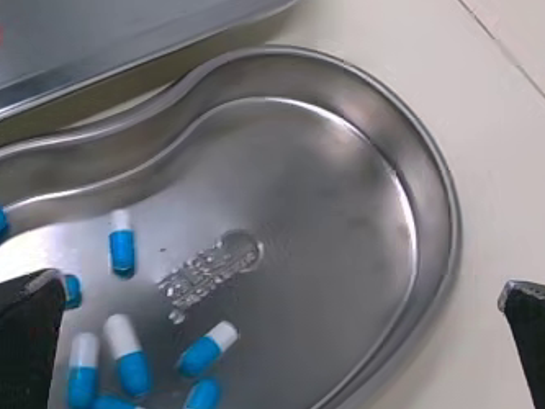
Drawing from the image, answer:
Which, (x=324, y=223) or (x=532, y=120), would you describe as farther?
(x=532, y=120)

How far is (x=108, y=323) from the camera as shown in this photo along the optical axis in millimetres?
183

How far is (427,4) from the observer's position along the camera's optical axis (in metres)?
0.29

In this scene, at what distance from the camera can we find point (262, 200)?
218 millimetres

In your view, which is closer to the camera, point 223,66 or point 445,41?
point 223,66

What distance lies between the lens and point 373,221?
22.3 cm

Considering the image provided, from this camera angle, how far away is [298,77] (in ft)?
0.77

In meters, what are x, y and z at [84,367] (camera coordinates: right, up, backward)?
(-0.052, -0.045, -0.172)

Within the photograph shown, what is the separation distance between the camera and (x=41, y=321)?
0.287 ft

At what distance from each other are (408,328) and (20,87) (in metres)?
0.14

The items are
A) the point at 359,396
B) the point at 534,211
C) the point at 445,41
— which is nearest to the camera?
the point at 359,396

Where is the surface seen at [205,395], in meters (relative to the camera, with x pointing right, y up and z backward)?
(-0.019, -0.054, -0.175)

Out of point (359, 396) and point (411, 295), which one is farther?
point (411, 295)

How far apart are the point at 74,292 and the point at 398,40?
0.17 m

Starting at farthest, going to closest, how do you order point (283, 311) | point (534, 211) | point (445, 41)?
point (445, 41) > point (534, 211) > point (283, 311)

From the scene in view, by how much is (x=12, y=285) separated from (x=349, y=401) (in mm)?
109

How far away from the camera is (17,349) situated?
0.254ft

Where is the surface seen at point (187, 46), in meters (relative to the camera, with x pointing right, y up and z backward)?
(-0.029, 0.052, -0.215)

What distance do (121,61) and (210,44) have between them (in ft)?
0.14

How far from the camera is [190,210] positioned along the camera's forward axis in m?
0.21

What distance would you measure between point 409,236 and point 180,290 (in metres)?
0.08

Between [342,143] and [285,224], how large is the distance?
0.04 metres

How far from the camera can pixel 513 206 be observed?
0.25 meters
